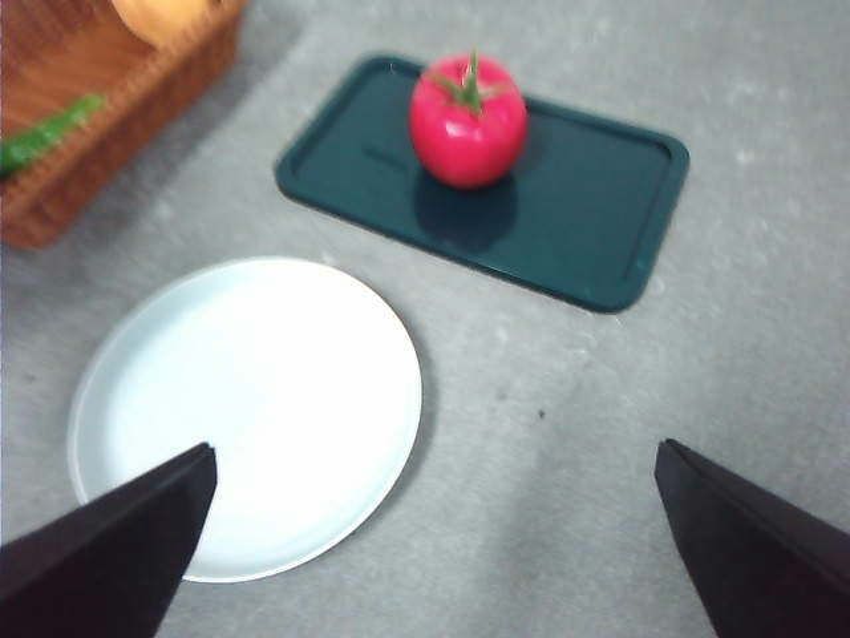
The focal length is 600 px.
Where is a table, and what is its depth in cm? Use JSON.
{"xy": [558, 425], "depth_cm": 33.4}
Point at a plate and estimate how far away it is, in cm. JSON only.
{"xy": [254, 414], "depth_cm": 33.7}
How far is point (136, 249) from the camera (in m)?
0.404
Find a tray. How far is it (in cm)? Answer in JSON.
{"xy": [598, 200], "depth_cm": 41.4}
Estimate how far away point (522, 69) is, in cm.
49.2
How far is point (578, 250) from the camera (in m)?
0.391
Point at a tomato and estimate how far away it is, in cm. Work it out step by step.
Location: (468, 120)
Opposite edges: (468, 55), (468, 188)
Apparent size = 188 - 55 = 133 px
Physical size ≈ 8.4 cm
Depth = focal length × physical size / apparent size = 600 × 8.4 / 133 = 37.9 cm
